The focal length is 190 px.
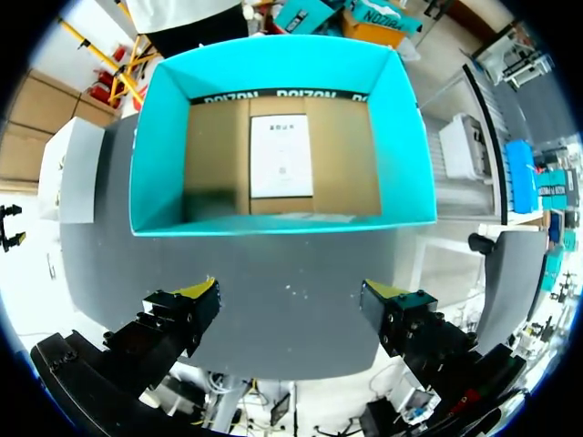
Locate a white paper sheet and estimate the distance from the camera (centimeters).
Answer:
(281, 155), 34.5 centimeters

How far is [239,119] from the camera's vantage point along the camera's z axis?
342 millimetres

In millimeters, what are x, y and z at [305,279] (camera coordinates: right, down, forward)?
(28, 120, 349)

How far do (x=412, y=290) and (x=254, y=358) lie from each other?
1.288 ft

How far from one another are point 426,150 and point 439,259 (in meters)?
0.30

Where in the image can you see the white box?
(68, 167)

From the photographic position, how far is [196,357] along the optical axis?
1.142 feet

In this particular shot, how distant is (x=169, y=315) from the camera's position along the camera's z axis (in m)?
0.06

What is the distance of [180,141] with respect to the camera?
0.32 meters

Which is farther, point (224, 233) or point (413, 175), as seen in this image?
point (413, 175)

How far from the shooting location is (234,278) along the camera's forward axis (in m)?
0.35

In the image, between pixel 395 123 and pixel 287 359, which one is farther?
pixel 287 359

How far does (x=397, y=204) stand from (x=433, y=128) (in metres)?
0.28

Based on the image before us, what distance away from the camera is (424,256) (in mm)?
350

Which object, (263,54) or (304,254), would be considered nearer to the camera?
(263,54)

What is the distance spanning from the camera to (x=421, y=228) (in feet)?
1.15

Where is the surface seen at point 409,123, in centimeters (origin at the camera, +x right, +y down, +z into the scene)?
(17.2, -13.3, 21.7)

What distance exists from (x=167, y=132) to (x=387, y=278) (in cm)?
50.9

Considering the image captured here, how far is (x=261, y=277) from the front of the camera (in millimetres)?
348
